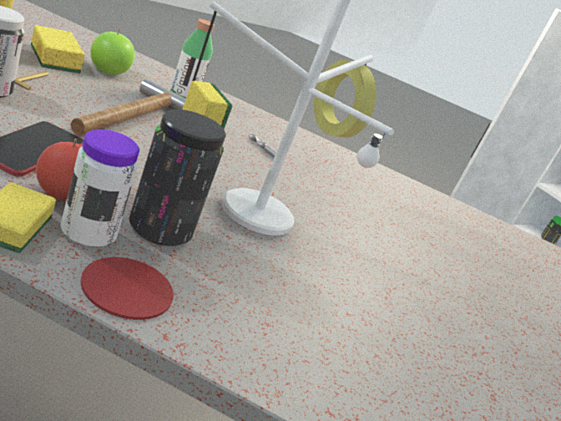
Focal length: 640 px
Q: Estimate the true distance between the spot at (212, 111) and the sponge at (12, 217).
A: 26.9 cm
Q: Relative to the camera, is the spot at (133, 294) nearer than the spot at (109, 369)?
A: yep
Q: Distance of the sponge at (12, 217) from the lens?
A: 64.0 cm
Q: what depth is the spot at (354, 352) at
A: 70.7 cm
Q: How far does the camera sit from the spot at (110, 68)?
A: 114.0 cm
